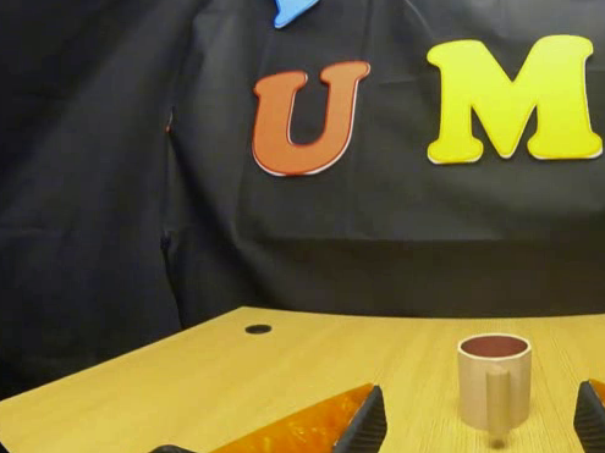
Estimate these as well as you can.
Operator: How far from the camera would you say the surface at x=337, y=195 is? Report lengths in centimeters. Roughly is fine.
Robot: 76cm
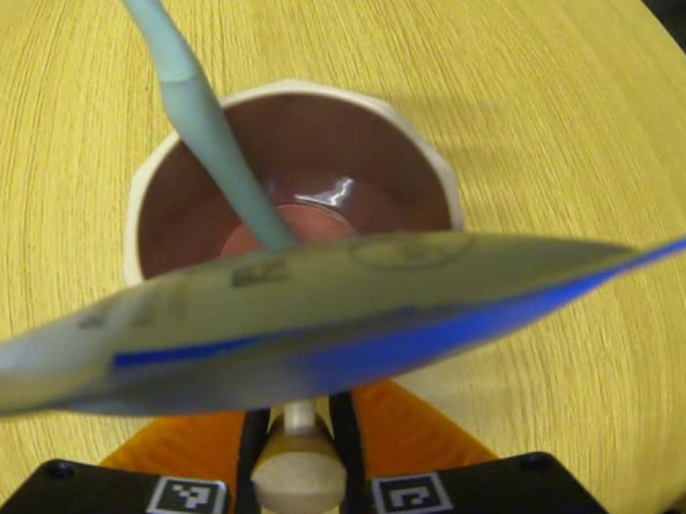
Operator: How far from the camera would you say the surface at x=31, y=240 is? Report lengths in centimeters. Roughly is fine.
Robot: 23cm
